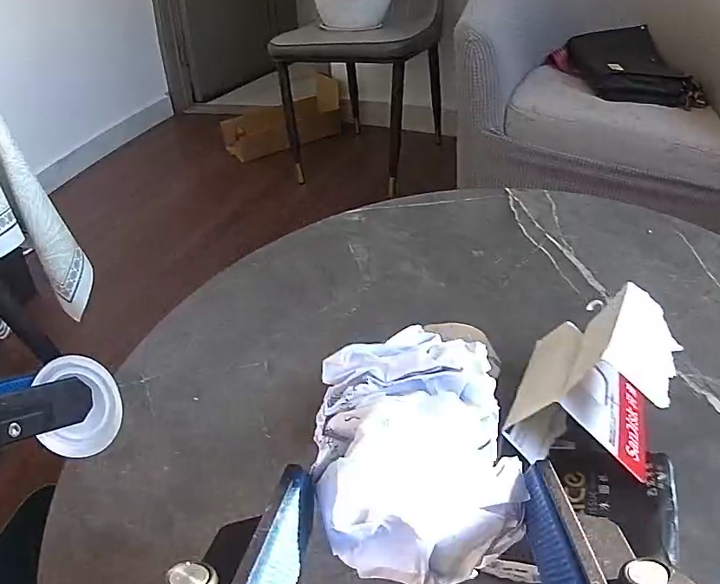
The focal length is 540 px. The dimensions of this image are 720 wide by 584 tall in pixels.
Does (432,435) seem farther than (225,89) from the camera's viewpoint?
No

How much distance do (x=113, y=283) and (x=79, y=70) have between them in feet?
3.693

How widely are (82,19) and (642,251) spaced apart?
7.100 ft

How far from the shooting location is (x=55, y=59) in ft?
5.447

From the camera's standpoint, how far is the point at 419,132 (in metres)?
1.765

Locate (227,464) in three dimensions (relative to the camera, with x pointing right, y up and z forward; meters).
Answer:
(-0.058, -0.073, 0.217)

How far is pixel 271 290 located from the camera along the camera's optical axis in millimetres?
308

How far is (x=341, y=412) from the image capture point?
0.118 metres

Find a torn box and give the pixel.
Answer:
(601, 358)

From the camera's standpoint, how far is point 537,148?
0.966m

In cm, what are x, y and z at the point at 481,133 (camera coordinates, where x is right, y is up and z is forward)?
(23.6, 32.0, 101.0)

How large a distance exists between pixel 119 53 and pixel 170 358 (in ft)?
7.021

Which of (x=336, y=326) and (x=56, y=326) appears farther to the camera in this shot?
(x=56, y=326)

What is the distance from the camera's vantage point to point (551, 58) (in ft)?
3.899

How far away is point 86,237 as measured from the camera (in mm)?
1460

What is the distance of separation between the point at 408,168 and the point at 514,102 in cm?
59.6

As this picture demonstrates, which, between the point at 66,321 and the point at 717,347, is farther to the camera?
the point at 66,321

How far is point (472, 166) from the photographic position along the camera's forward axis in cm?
109.2
